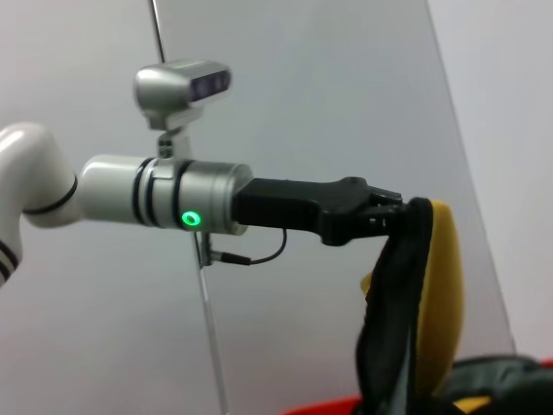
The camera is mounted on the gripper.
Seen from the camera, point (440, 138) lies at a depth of 869 mm.
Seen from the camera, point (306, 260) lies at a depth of 793 mm.
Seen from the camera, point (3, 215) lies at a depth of 442 mm.
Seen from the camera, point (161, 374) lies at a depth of 720 mm.
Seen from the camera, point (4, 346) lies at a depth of 703 mm.
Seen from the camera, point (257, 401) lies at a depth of 730 mm.
